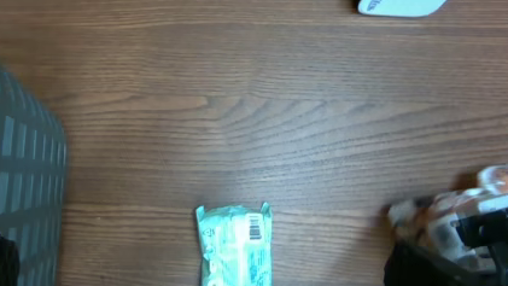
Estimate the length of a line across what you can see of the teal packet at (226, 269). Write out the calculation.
True span ≈ 6.8 cm
Opposite edges: (202, 271), (271, 267)
Span in pixels = √((271 - 202)² + (271 - 267)²) = 69 px
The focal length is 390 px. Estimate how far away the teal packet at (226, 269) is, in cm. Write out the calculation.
Depth = focal length · true span / span in pixels = 390 · 6.8 / 69 = 38.4 cm
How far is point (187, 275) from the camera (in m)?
0.406
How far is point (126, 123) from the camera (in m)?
0.436
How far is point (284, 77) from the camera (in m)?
0.443
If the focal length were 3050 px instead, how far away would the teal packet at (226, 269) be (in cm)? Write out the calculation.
Depth = focal length · true span / span in pixels = 3050 · 6.8 / 69 = 300.6 cm
